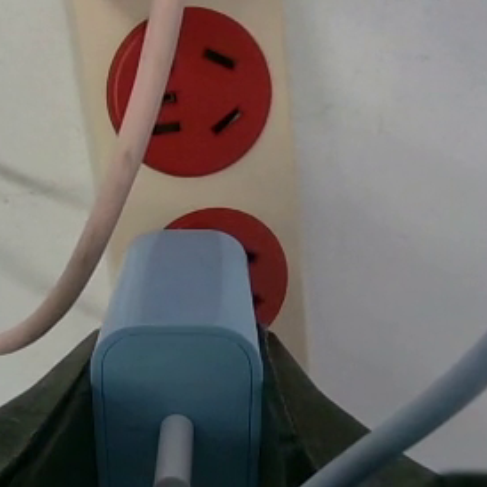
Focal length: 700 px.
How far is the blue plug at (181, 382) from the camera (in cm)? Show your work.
True size ~ 2.6 cm
Endpoints: (91, 382), (262, 382)
Apparent size = 262 - 91 = 171 px
Depth = focal length * true size / apparent size = 700 * 2.6 / 171 = 10.6 cm
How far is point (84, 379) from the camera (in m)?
0.111
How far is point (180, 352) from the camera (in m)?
0.109
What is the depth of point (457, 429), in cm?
24.0
